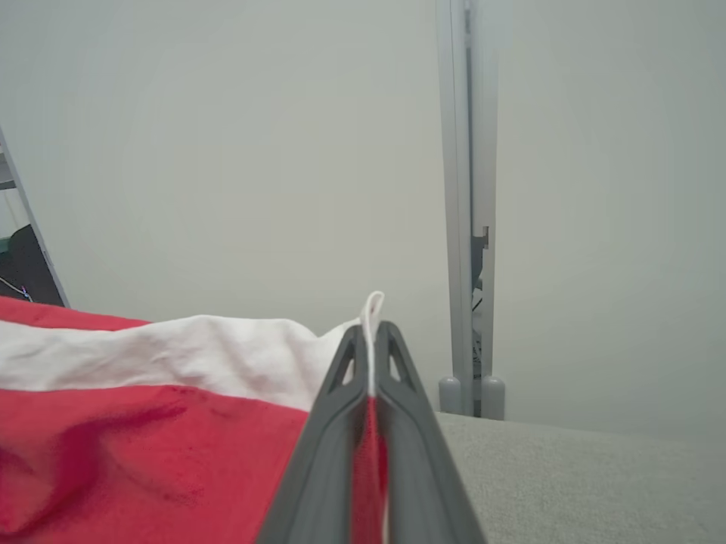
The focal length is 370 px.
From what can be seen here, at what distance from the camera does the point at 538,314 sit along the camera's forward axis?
22.15 inches

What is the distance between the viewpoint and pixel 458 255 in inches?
22.77

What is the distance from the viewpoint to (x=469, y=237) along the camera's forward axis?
569 millimetres

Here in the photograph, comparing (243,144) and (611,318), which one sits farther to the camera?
(243,144)

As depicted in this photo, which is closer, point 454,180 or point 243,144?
point 454,180

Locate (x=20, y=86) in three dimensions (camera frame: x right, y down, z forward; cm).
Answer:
(-71.5, -38.7, 78.6)

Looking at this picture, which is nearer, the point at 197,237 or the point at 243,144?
the point at 243,144

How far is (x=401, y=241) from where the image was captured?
60.0cm

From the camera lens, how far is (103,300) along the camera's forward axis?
0.90m

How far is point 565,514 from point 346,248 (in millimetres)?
480

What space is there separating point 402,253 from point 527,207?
19.3cm

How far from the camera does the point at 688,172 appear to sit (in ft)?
1.46

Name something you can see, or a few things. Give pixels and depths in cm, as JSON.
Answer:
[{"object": "upright metal post", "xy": [467, 188], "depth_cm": 55.0}]

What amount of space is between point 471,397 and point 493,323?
15.0cm

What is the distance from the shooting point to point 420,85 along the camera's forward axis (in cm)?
52.8

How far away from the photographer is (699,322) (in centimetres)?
48.3

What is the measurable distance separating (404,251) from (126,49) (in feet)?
1.97

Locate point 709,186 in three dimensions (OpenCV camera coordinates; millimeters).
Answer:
(415, -103, 440)
